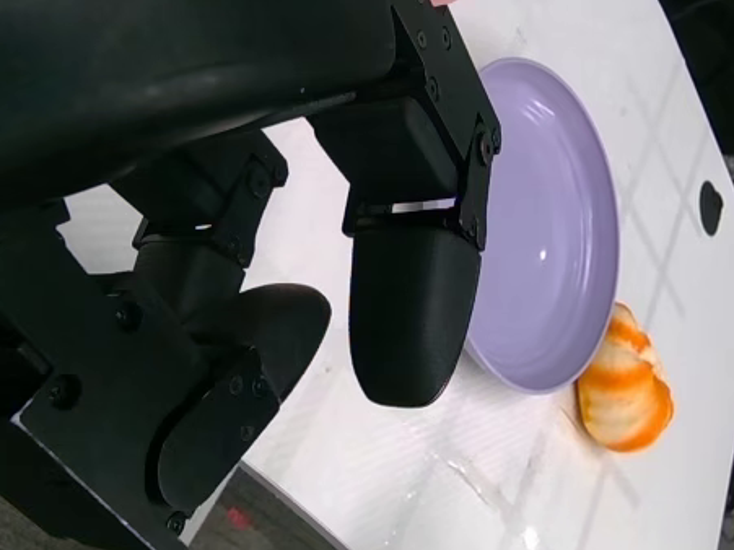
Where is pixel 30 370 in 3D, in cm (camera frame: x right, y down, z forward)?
(-3.9, 1.1, 7.7)

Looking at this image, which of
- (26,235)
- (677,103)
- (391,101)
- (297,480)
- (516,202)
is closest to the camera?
(26,235)

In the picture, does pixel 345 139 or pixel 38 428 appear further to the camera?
pixel 345 139

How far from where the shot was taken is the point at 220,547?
1092 mm

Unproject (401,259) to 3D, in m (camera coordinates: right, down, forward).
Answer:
(0.006, -0.003, 0.119)

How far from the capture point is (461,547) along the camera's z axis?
368 mm

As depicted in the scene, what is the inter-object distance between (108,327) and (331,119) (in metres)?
0.058

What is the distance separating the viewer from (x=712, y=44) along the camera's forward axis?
843mm

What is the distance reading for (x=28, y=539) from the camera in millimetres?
916

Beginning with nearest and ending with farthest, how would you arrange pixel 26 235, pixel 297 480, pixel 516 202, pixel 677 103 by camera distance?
pixel 26 235 → pixel 297 480 → pixel 516 202 → pixel 677 103

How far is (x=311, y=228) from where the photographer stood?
29.7 cm

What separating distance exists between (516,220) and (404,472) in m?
0.171

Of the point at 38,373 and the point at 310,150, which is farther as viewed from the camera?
the point at 310,150

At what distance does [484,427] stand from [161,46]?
351 millimetres

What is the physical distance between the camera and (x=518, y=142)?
1.341 ft

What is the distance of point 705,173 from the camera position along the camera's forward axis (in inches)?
25.45

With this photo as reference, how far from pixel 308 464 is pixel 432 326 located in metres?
0.203

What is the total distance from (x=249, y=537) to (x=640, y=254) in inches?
34.04

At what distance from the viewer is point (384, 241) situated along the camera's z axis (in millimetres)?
124

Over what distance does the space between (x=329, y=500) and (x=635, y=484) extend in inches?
12.70

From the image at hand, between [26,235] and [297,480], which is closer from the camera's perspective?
[26,235]

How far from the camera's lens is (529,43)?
426mm

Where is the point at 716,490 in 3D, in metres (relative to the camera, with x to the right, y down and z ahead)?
(0.358, 0.221, 0.646)
